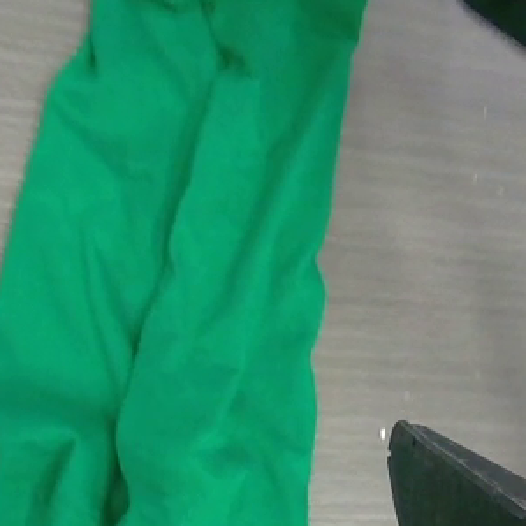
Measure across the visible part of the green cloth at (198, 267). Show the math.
True span ~ 18.7 cm
Opposite edges: (7, 249), (321, 280)
Apparent span = sqrt((321 - 7)**2 + (280 - 249)**2) = 316 px
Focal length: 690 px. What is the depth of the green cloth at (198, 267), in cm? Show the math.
Depth = focal length * true span / apparent span = 690 * 18.7 / 316 = 40.8 cm
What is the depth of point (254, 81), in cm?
44.9
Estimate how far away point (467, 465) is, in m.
0.115
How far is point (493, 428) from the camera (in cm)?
44.6
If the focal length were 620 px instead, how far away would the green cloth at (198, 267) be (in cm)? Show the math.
Depth = focal length * true span / apparent span = 620 * 18.7 / 316 = 36.7 cm
